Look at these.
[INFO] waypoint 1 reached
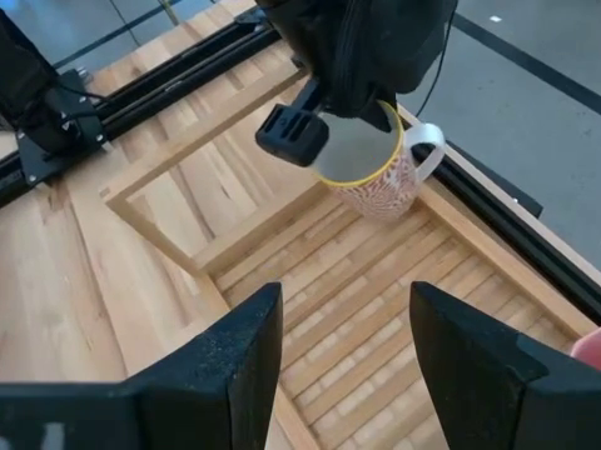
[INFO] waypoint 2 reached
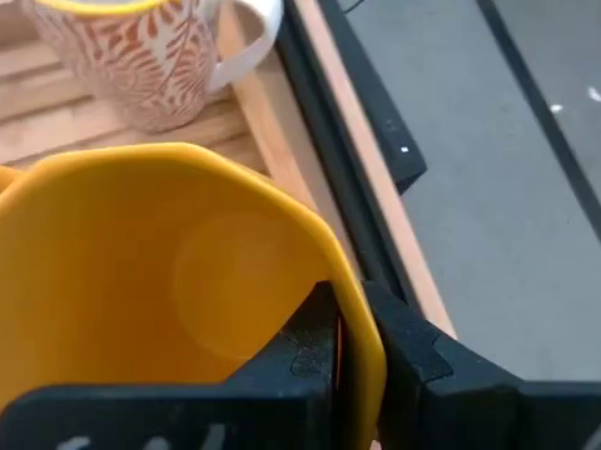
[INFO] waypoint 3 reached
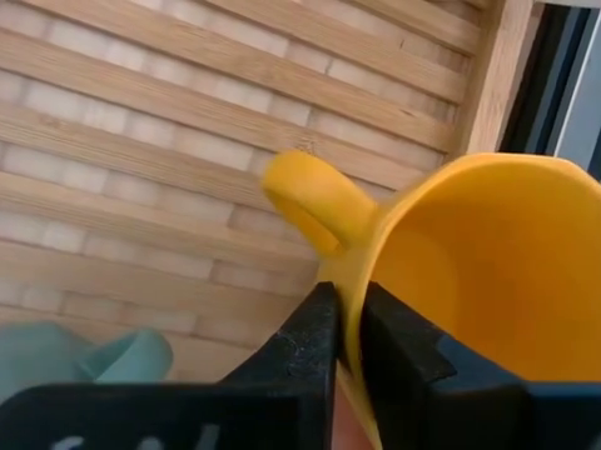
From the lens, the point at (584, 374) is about 115 mm away.
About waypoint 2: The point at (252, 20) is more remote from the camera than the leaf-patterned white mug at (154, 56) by 84 mm.
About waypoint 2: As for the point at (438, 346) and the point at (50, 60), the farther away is the point at (50, 60).
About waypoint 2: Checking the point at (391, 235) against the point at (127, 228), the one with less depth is the point at (127, 228).
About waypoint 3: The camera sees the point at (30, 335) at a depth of 156 mm.
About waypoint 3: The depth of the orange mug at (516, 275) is 134 mm.
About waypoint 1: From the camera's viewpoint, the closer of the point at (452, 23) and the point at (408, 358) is the point at (408, 358).
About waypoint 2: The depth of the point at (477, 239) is 1089 mm.
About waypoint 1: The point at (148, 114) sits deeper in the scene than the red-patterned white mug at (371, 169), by 274 mm.
